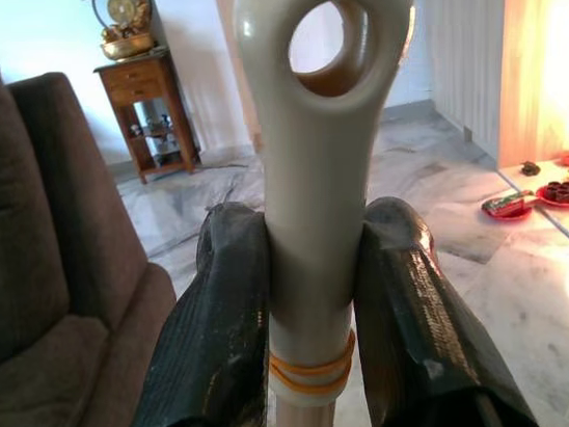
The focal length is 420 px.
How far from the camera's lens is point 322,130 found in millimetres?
67

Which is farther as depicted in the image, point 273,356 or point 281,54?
point 273,356

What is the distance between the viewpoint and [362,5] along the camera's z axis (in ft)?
0.205

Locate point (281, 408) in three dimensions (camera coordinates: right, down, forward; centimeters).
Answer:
(-0.1, 5.5, 11.9)

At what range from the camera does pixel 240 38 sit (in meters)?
0.064

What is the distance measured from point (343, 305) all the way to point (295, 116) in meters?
0.047

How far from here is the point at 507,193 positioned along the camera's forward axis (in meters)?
1.489

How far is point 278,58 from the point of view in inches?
2.46

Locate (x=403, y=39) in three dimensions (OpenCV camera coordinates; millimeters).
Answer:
(19, -28, 68)

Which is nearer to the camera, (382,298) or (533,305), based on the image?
(382,298)

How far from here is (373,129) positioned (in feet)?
0.236

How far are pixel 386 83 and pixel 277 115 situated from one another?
0.062ft

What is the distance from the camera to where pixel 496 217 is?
1.367 metres

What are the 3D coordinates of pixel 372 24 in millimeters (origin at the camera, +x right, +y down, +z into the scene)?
(14, -30, 65)

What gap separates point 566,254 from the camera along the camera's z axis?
117.5 centimetres

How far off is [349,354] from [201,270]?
0.053m

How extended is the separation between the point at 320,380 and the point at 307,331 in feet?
0.059

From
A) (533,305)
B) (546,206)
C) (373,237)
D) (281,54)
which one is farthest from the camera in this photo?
(546,206)

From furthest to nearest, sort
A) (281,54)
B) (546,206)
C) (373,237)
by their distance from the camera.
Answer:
(546,206)
(373,237)
(281,54)

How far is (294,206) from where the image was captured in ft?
0.253

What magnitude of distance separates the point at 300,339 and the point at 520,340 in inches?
41.54

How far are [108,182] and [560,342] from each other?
1.016 metres

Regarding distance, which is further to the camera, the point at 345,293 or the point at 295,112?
the point at 345,293
